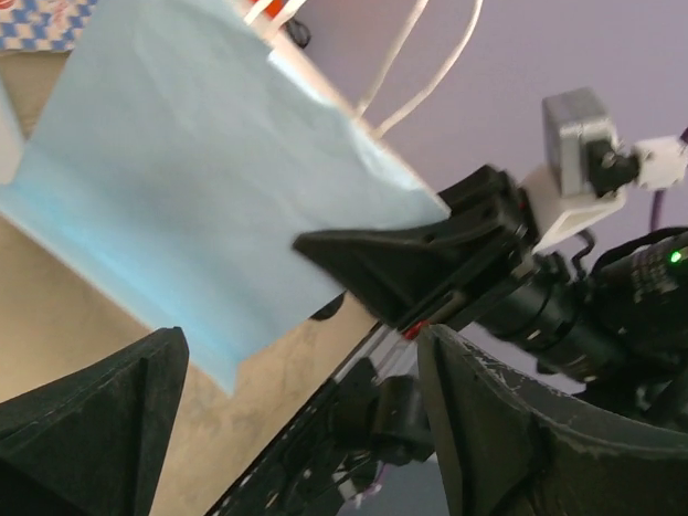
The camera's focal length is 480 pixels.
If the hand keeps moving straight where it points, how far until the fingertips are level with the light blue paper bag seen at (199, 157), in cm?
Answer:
13.9cm.
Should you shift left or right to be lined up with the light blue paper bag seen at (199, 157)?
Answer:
Left.
